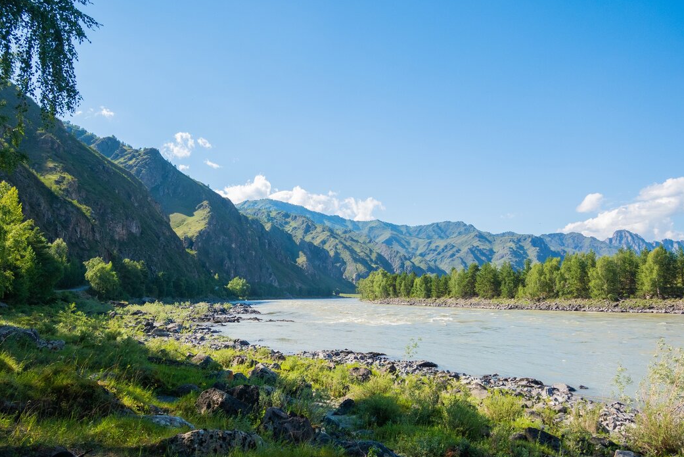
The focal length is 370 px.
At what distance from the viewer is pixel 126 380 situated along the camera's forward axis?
1209 centimetres

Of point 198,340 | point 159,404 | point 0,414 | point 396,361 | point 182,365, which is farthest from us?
point 198,340

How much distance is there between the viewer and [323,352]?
30002 mm

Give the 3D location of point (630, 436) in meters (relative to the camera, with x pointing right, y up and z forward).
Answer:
(8.78, -6.33, 11.19)

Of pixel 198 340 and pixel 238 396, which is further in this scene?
pixel 198 340

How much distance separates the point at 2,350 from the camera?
10909 mm

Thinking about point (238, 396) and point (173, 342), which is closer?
point (238, 396)

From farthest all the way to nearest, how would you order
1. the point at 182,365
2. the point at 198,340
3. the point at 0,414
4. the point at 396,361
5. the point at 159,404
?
the point at 198,340
the point at 396,361
the point at 182,365
the point at 159,404
the point at 0,414

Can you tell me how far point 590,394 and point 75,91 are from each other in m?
25.3

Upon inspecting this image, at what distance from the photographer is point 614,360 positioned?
26594mm

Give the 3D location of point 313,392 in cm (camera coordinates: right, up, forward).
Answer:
(-119, -682, 1523)

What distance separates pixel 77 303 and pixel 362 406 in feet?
185

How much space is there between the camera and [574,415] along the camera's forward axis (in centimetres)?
1287

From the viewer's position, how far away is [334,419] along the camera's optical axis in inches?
496

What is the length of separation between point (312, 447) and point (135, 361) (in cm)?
1109

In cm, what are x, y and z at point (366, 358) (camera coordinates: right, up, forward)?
(182, -988, 2782)

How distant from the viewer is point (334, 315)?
7590cm

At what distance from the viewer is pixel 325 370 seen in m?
21.1

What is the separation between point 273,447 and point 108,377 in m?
7.23

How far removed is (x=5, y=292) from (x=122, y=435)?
131 ft

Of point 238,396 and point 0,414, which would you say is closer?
point 0,414

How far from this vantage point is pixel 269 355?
84.9 ft

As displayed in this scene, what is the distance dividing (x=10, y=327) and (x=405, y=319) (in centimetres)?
5941
